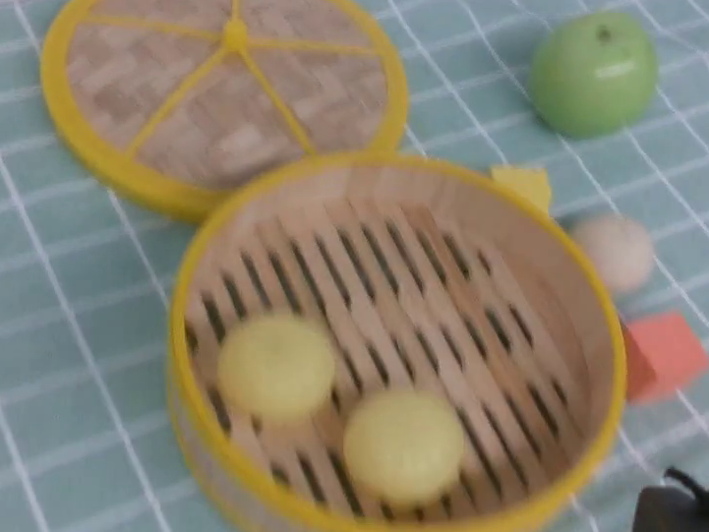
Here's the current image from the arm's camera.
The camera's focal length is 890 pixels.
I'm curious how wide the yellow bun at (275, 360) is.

Around 2 in, I'd say.

